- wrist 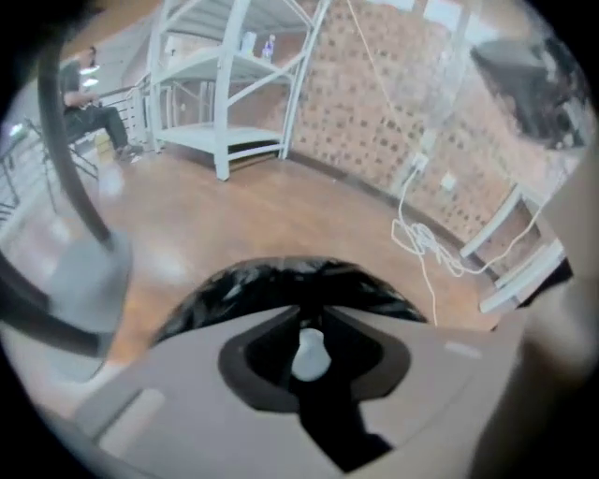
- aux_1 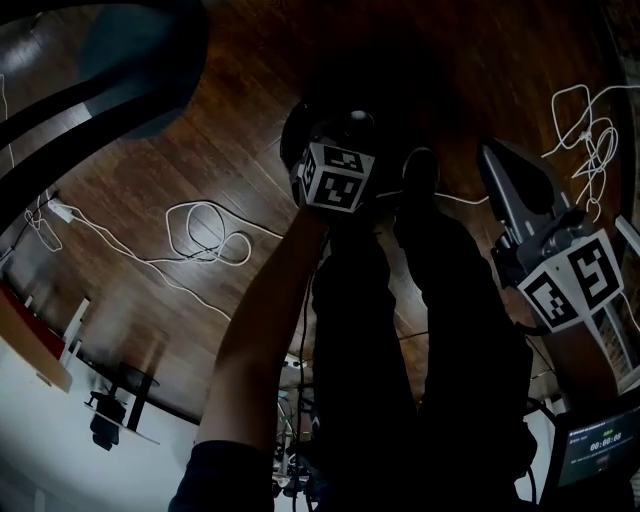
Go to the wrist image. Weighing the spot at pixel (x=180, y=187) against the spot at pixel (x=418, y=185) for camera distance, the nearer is the spot at pixel (x=180, y=187).
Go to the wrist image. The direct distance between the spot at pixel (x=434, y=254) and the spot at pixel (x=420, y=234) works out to 6.2 inches.
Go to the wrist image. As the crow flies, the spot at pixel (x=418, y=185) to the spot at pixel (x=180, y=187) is 51.0 inches.
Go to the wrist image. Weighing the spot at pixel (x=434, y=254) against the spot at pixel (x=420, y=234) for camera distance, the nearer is the spot at pixel (x=434, y=254).
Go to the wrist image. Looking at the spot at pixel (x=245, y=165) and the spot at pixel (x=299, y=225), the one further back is the spot at pixel (x=245, y=165).
